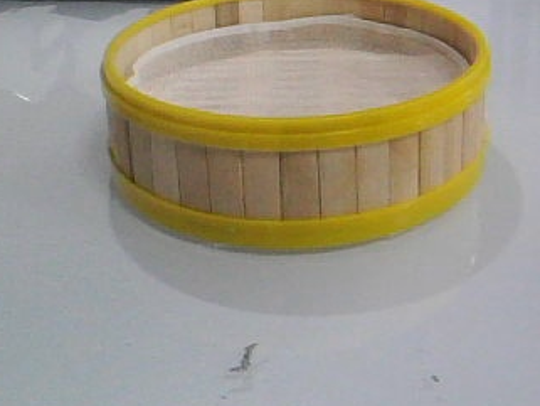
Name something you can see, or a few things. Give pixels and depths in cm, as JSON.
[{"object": "white steamer liner cloth", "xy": [268, 68], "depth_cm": 54.3}]
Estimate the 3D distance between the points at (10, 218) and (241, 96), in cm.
14.5
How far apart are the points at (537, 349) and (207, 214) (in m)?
0.17
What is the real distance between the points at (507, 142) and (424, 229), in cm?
11.5
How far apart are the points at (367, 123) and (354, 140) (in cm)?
1.0
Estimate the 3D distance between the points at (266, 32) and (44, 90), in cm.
16.4
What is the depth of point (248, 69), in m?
0.54
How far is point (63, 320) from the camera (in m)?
0.36
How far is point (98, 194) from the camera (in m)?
0.46
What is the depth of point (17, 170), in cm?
48.3
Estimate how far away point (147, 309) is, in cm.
37.0
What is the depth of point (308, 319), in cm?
36.2
